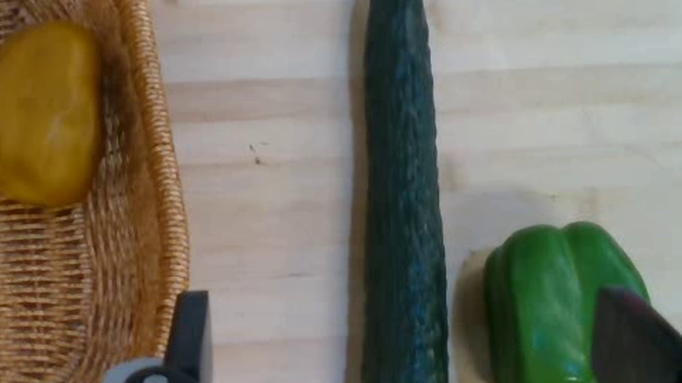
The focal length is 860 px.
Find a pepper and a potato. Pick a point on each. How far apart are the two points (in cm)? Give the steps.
Pepper: at (550, 308), depth ≈ 39.1 cm
Potato: at (41, 112), depth ≈ 39.2 cm
Difference in the image plane ≈ 24.7 cm
Depth difference = 39.2 - 39.1 = 0.1 cm
Distance = √(difference in the image plane² + depth difference²) = √(24.7² + 0.1²) = 24.7 cm
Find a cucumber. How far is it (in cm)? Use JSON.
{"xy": [404, 180], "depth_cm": 43.0}
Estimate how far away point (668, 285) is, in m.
0.456
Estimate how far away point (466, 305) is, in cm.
44.2
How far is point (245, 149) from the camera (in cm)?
46.3
